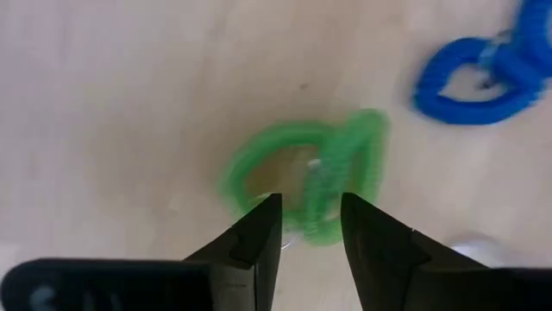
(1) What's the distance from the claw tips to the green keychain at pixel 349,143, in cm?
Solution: 3.1
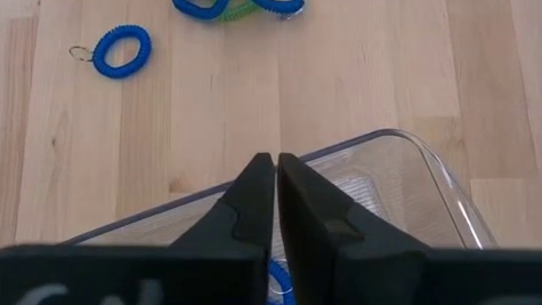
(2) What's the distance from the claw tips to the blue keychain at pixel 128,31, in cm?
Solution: 27.3
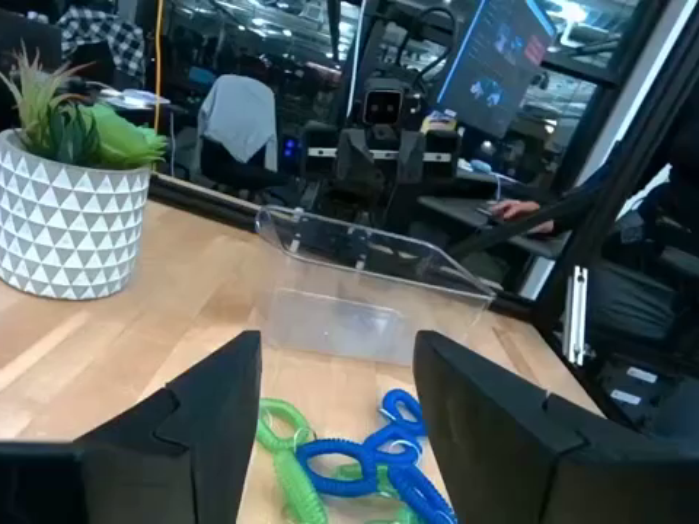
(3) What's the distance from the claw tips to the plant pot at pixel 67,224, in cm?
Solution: 35.6
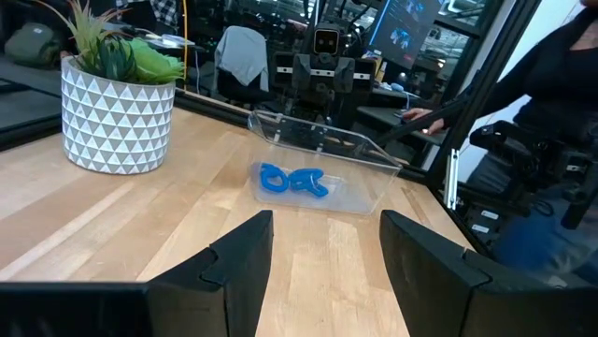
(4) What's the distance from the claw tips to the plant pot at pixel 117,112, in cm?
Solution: 36.5
